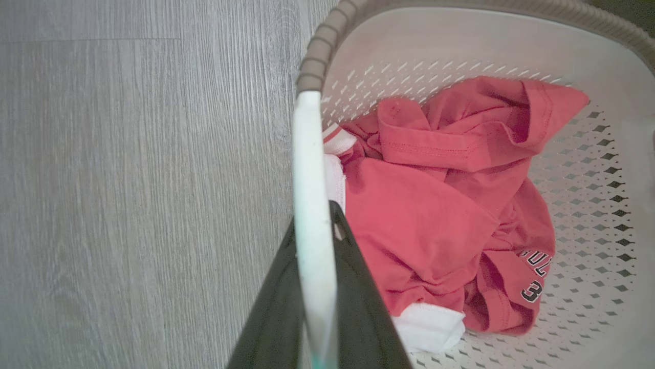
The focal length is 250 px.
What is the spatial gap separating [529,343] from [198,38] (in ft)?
1.309

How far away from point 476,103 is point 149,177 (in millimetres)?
288

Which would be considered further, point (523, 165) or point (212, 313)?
point (212, 313)

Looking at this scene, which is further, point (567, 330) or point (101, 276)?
point (101, 276)

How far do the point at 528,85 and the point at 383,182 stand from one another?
131 mm

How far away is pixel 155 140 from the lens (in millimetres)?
230

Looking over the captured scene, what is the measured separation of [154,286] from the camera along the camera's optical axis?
221 mm

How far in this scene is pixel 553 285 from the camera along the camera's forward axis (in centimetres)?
22.6

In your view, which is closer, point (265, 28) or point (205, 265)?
point (205, 265)

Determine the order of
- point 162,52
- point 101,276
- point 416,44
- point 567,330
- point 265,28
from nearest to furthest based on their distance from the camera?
point 416,44
point 567,330
point 101,276
point 162,52
point 265,28

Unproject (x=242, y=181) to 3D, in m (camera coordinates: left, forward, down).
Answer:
(0.082, 0.246, 0.006)

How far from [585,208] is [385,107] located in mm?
217

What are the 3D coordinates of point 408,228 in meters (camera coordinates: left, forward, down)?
(-0.061, 0.183, 0.040)

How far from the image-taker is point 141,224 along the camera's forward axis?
223 mm

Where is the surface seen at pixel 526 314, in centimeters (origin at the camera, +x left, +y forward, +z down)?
(-17.0, 20.1, 11.8)

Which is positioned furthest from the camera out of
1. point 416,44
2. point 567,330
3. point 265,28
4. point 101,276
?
point 265,28

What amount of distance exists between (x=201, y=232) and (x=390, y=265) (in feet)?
0.571

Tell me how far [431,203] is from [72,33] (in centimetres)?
35.3

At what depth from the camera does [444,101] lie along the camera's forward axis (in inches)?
7.57

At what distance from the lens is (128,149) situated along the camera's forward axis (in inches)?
8.84

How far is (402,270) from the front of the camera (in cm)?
17.9

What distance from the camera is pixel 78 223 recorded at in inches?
8.31

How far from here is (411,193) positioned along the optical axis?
188 mm
